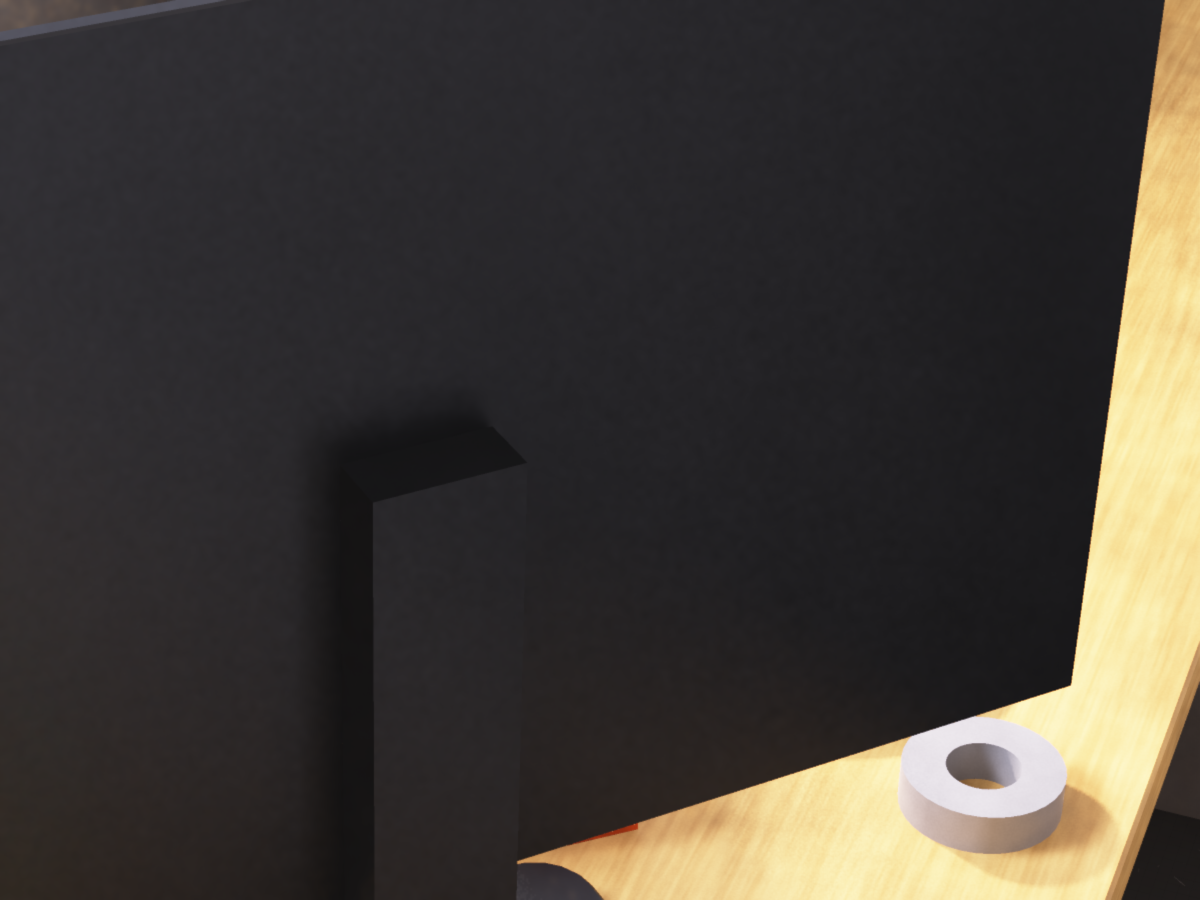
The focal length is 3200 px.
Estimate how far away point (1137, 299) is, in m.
1.722
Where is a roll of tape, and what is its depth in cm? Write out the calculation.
Pixel: (976, 809)
Opposite edges: (900, 774), (1063, 796)
Apparent size = sqrt((1063 - 900)^2 + (796 - 774)^2) = 164 px
Physical size ≈ 6.8 cm
Depth = focal length * physical size / apparent size = 3200 * 6.8 / 164 = 132.7 cm
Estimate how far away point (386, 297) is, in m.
1.008
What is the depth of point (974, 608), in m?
1.213
